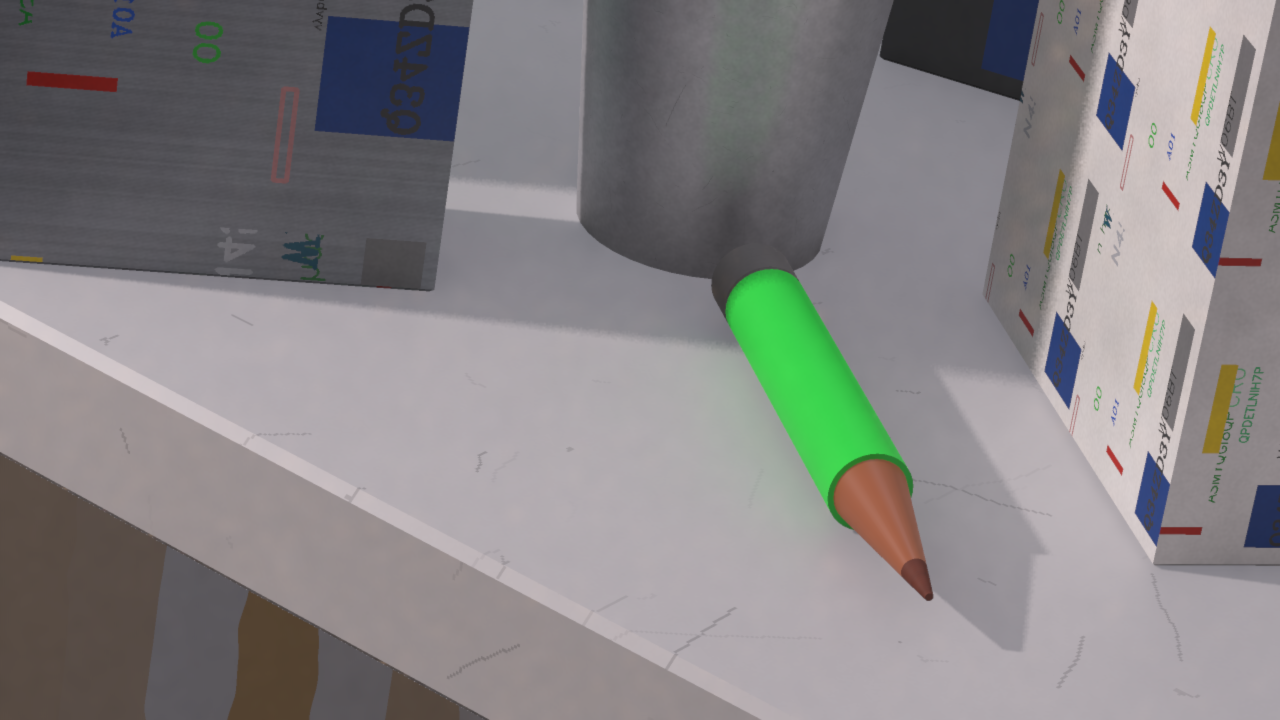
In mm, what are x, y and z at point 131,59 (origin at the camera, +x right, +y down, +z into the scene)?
(-90, -53, 844)

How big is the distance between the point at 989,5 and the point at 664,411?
0.176 metres

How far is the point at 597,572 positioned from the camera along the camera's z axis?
0.790 metres

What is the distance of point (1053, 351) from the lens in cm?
86.6

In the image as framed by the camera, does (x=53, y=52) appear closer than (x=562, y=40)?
Yes

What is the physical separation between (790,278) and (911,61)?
0.466 ft

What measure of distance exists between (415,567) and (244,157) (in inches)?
3.84

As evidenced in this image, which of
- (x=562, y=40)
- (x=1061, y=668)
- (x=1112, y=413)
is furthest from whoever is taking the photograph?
(x=562, y=40)

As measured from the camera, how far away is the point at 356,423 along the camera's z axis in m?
0.825

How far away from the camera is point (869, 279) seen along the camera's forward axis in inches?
35.61

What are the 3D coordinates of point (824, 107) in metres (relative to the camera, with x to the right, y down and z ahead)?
(0.034, -0.047, 0.882)

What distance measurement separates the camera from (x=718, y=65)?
34.25 inches

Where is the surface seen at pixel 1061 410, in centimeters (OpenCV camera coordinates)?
(7.6, 0.9, 86.2)

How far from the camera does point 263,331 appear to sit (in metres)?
0.850

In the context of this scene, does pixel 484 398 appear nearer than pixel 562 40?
Yes

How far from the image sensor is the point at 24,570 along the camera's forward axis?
1.868 meters

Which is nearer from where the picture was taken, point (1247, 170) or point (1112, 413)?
point (1247, 170)

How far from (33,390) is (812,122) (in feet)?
0.502

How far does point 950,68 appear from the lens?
993 millimetres

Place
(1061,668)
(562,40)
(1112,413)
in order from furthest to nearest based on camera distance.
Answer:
(562,40) > (1112,413) > (1061,668)

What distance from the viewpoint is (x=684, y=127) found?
87.8cm

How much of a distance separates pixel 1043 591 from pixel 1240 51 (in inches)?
3.85

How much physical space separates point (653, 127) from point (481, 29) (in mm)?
112
